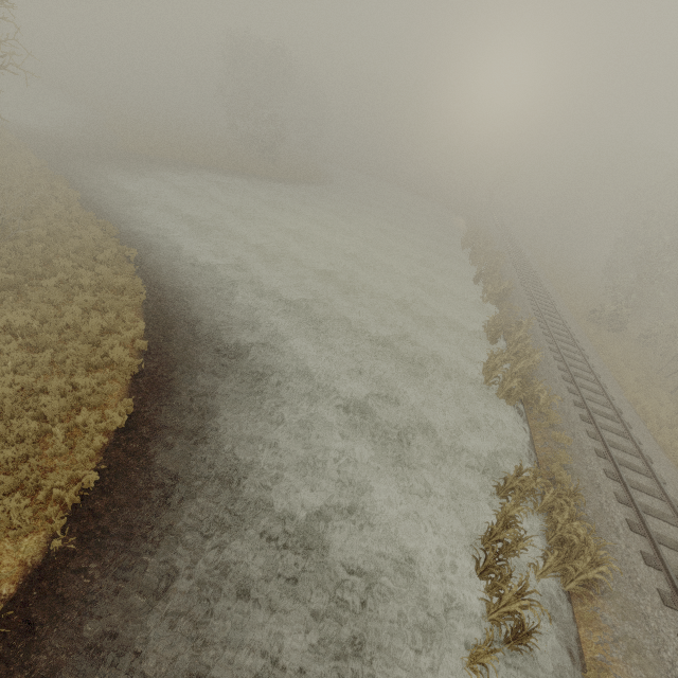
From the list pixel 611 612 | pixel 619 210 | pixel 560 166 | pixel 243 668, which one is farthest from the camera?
pixel 560 166

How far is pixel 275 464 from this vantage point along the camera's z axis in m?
9.68

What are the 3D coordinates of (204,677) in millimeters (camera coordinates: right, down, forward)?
(-2347, 5928, 5938)

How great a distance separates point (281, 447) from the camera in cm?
1019

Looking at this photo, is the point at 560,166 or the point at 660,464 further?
the point at 560,166

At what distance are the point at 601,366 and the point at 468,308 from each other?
8.22 meters

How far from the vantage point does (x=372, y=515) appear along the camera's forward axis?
9.29 metres

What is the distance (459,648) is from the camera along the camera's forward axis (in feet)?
24.2

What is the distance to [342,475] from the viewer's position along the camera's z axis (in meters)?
10.0

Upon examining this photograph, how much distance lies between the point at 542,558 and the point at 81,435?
1284cm

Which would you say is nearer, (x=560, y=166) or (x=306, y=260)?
(x=306, y=260)

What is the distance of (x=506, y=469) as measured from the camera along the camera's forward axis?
12102 millimetres

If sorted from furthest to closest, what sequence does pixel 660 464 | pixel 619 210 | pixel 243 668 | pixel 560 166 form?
pixel 560 166, pixel 619 210, pixel 660 464, pixel 243 668

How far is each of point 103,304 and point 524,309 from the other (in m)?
24.8

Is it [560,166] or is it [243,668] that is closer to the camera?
[243,668]
